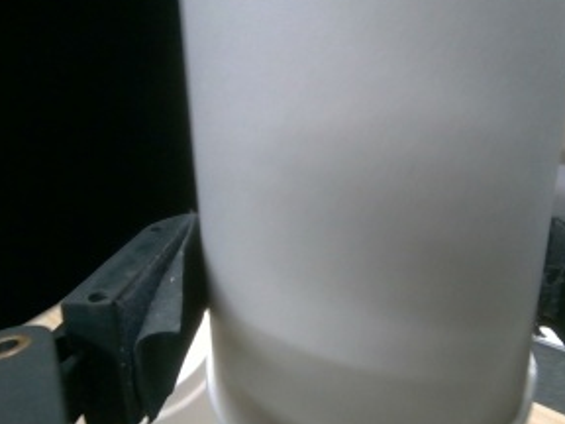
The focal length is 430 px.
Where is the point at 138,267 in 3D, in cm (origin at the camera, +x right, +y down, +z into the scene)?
(-2.4, 0.9, 7.5)

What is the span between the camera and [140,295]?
0.232 ft

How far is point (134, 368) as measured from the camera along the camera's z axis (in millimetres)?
69

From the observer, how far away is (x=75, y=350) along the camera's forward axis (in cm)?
6.8

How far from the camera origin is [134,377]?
0.228 feet

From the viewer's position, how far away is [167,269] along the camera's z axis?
81 mm

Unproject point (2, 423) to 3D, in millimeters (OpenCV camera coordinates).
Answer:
(-31, 23, 51)

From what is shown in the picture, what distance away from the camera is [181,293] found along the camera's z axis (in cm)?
7.6

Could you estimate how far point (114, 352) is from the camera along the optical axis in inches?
2.62

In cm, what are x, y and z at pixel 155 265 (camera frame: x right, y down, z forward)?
(-2.2, 0.9, 7.7)

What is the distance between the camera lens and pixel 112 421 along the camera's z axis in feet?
0.230

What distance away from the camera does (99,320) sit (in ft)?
0.214
